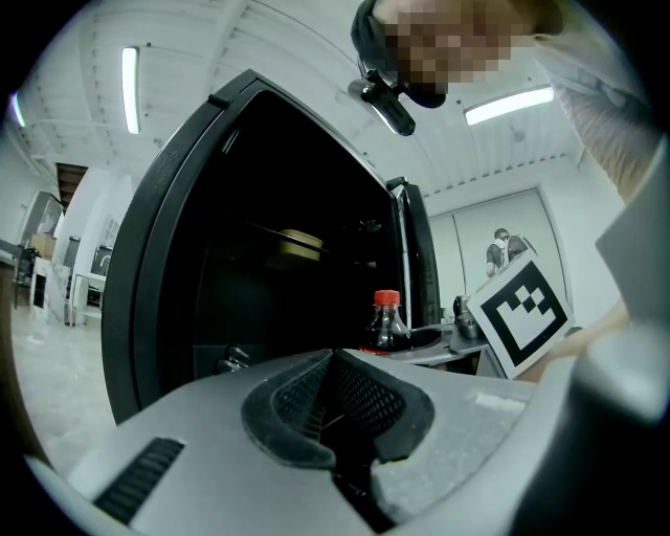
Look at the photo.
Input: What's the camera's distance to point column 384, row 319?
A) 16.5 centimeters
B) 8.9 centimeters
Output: A
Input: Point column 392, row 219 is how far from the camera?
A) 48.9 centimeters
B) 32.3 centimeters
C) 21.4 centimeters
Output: B
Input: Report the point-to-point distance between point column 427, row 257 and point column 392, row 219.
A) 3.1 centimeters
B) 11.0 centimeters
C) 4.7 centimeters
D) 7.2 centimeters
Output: B
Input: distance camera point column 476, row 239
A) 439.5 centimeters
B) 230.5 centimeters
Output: B
